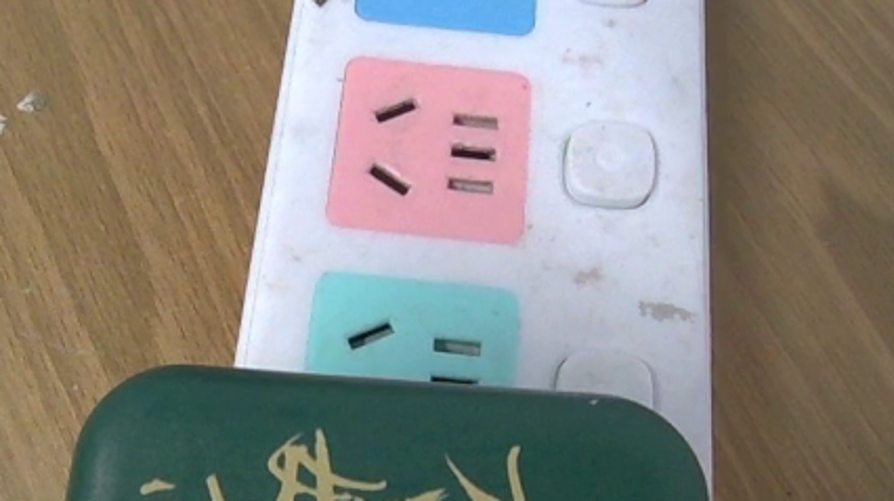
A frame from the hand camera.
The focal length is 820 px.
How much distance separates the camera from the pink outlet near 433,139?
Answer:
14.4 cm
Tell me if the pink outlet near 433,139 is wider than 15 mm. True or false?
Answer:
true
